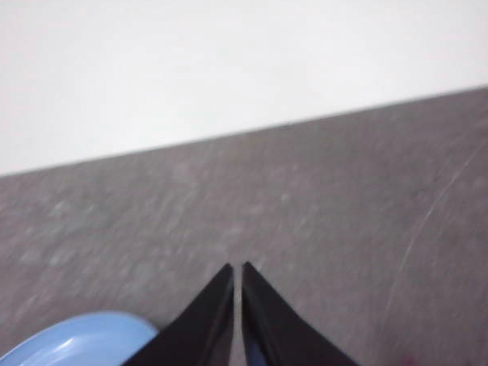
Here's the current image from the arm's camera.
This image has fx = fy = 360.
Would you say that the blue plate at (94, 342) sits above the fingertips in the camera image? no
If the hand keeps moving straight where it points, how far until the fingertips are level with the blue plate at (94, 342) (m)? ~0.166 m
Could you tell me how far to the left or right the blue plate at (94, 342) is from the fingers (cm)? 13.5 cm left
